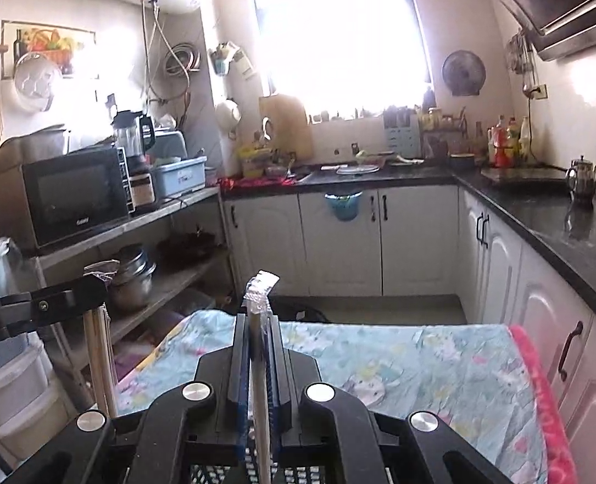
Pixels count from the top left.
1. How far does the camera sit from point column 406, row 59 (m)?
~1.91 m
2. How far does the camera sit from point column 44, row 225 (m)?
~0.79 m
3. How far does the camera sit from point column 112, row 157 (m)?
~1.02 m
4. How far does the camera sit from point column 72, row 207 (m)?
~0.89 m
5. How far does the camera sit from point column 371, row 246 (m)?
~1.72 m
